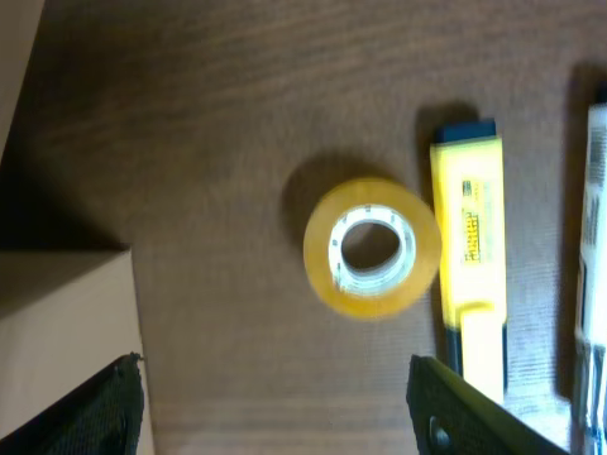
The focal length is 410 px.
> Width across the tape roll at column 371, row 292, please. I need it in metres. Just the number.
0.054
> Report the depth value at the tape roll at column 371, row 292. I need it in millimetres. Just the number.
169
